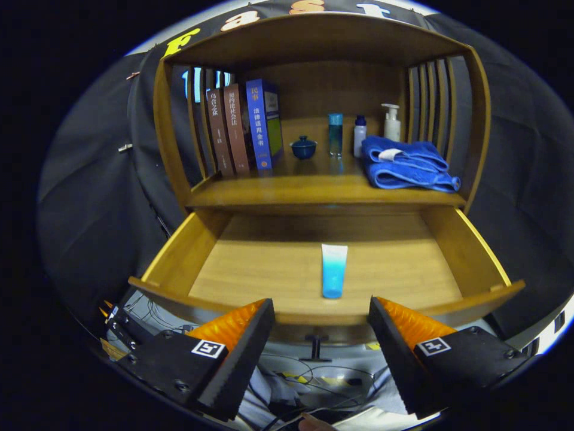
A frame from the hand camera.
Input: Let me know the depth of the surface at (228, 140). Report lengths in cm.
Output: 42.4 cm
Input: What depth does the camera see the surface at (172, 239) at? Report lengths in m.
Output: 0.293 m
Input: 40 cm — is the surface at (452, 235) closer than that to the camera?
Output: yes
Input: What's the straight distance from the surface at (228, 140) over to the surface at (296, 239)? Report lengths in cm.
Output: 30.8 cm
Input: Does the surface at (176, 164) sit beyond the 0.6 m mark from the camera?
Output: no
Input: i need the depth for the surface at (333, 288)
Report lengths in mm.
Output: 268 mm
